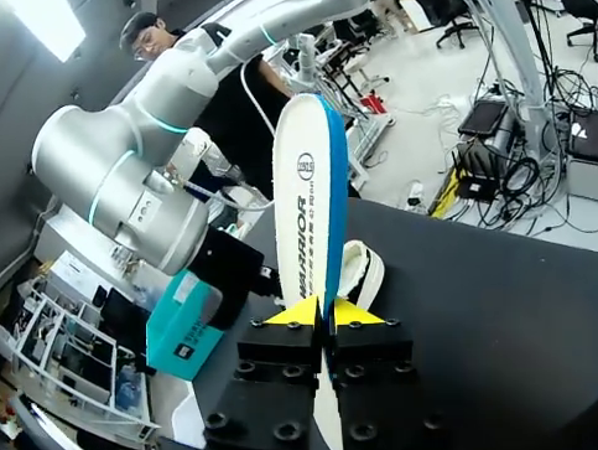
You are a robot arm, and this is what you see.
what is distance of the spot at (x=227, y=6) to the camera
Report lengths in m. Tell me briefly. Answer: The camera is separated from the spot at (x=227, y=6) by 3.389 meters.
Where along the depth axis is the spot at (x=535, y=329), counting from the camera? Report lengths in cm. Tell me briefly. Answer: Looking through the camera, the spot at (x=535, y=329) is about 19.8 centimeters away.
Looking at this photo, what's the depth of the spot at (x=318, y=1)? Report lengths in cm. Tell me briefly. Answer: In this image, the depth of the spot at (x=318, y=1) is roughly 42.0 centimeters.
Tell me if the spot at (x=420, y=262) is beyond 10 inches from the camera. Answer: yes
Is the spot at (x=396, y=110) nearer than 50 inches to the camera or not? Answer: no
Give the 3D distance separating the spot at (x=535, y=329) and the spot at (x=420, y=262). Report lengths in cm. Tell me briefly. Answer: The straight-line distance between the spot at (x=535, y=329) and the spot at (x=420, y=262) is 21.7 centimeters.
